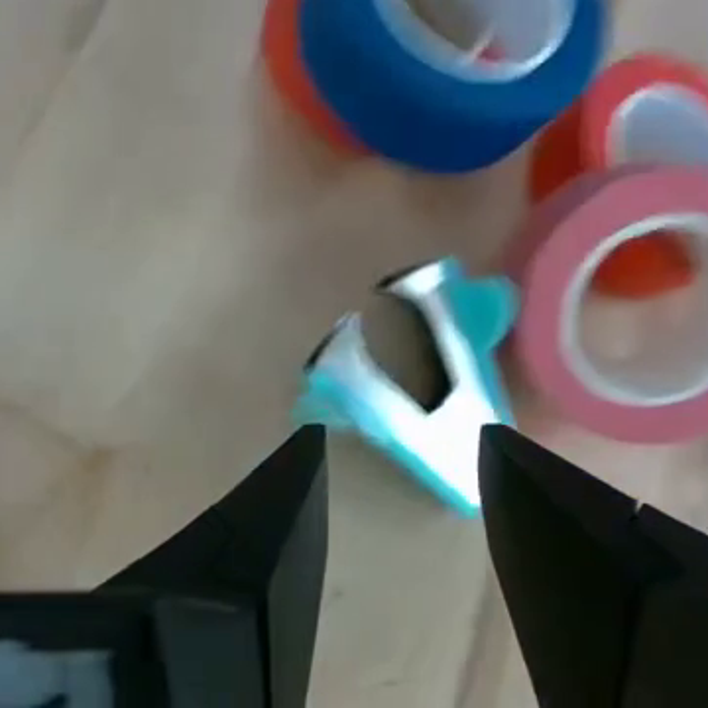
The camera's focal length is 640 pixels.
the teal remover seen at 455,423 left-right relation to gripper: right
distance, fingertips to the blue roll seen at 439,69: 7.3 cm
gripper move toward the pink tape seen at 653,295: right: 7.3 cm, up: 0.7 cm, forward: 7.9 cm
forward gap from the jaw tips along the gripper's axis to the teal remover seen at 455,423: 2.6 cm
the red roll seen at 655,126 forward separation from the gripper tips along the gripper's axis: 8.2 cm
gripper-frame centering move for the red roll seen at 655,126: right: 6.8 cm, up: 5.2 cm
